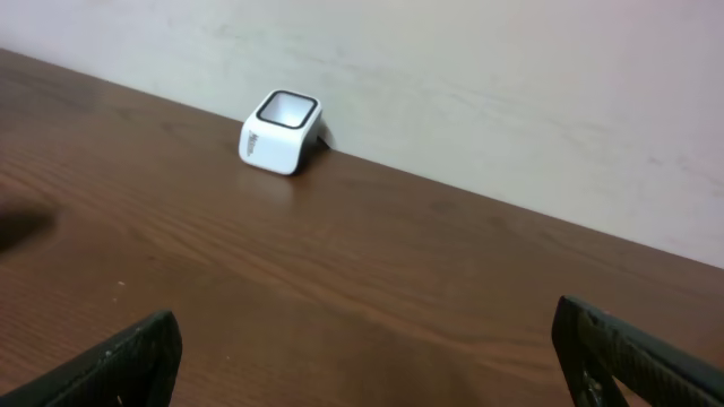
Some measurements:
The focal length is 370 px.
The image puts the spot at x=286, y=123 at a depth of 0.493 m.
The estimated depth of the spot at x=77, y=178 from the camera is 0.407 m.
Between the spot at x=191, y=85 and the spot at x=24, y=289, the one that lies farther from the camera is the spot at x=191, y=85.
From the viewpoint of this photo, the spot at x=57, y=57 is 0.715 m away.
